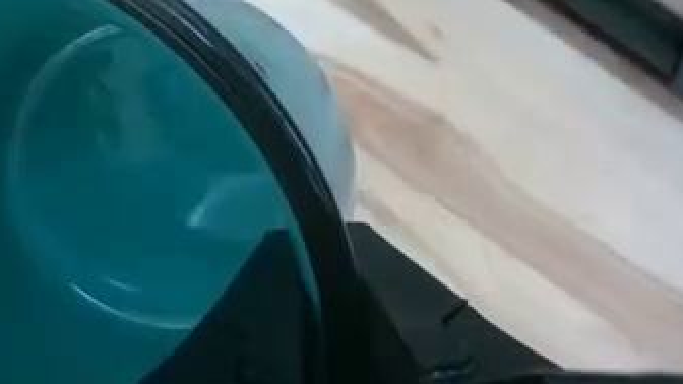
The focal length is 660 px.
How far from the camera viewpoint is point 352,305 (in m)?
0.09

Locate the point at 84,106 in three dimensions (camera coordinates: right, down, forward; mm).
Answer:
(-62, -20, 150)

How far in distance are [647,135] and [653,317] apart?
79 millimetres

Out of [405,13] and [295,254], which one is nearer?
[295,254]

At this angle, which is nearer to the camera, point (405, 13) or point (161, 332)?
point (161, 332)

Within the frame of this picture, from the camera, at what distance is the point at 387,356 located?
7.8 cm

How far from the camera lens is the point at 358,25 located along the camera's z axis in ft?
0.95

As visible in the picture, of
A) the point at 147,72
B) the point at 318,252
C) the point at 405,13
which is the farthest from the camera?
the point at 405,13

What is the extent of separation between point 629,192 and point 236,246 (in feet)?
0.70

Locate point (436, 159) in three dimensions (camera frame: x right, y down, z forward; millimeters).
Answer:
(40, -15, 298)

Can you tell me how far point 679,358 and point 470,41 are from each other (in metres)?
0.16

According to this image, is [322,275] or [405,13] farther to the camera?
[405,13]

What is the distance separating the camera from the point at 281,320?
7.5 centimetres

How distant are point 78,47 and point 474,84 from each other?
19.4cm

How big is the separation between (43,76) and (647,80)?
0.26 meters

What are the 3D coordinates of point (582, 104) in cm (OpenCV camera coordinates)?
(10.3, -3.9, 30.2)

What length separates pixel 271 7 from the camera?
0.28 meters

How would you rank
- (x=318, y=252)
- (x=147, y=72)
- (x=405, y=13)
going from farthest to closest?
(x=405, y=13)
(x=147, y=72)
(x=318, y=252)

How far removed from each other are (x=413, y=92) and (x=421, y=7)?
0.124ft

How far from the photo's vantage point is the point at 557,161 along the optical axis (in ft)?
0.99

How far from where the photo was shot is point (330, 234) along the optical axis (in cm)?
8.7

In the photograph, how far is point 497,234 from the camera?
11.92 inches

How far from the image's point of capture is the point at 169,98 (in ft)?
0.49
